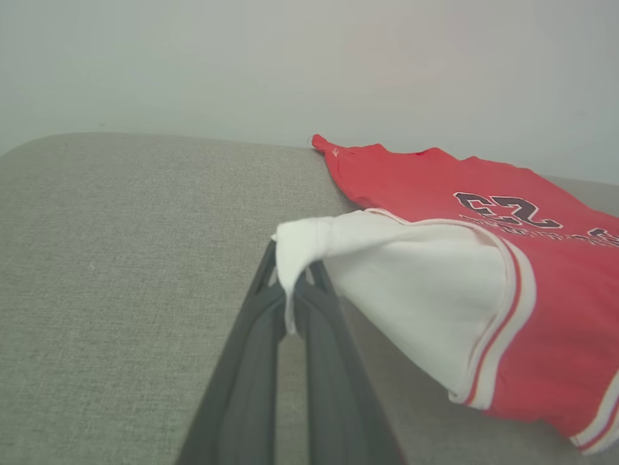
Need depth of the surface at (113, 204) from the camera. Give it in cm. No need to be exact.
28 centimetres
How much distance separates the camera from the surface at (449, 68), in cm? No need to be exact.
53 centimetres
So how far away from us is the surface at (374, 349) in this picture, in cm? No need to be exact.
21 centimetres
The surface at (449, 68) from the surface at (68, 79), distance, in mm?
659 millimetres
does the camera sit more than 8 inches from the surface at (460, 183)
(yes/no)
Yes
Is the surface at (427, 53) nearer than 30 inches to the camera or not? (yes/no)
Yes
